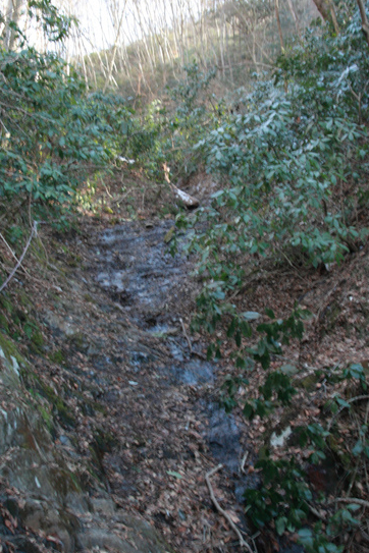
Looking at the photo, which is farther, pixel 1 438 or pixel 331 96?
pixel 331 96

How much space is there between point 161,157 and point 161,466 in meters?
6.99

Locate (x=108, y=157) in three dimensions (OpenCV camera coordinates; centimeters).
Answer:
(-97, -152, 556)

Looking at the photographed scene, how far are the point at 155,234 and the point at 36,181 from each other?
6.15 m

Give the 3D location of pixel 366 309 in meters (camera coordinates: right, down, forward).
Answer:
(1.87, 0.33, 4.66)

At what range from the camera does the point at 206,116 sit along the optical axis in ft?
34.1

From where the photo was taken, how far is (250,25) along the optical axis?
1649 centimetres

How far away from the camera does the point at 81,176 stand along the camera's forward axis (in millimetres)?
6244

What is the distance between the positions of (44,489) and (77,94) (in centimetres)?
451

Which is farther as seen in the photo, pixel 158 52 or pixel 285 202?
pixel 158 52

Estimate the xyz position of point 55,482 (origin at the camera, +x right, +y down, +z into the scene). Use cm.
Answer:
(-75, 119, 260)

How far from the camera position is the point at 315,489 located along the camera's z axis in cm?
327

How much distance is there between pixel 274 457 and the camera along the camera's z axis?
12.2 ft

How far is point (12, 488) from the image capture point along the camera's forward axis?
7.45 feet

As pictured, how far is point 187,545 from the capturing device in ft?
9.91

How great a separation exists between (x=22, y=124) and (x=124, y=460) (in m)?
3.43

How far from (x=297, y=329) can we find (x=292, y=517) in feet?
3.80

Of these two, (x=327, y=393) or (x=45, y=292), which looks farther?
(x=45, y=292)

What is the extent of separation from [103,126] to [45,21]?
1.50 metres

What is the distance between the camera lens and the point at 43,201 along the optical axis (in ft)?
14.7

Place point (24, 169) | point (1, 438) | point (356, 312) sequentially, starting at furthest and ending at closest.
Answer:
point (356, 312) → point (24, 169) → point (1, 438)

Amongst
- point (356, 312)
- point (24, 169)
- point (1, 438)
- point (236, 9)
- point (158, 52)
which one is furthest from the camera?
point (158, 52)

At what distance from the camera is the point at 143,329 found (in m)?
6.43
